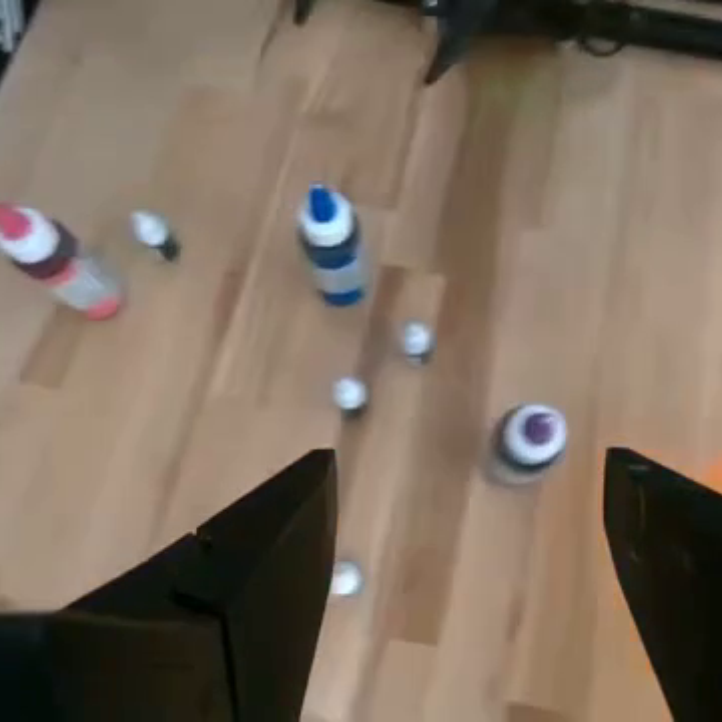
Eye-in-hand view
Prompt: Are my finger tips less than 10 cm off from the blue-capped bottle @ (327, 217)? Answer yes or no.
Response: no

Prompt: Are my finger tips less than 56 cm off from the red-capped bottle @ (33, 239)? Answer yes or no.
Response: yes

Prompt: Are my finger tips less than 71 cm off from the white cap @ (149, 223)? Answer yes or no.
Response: yes

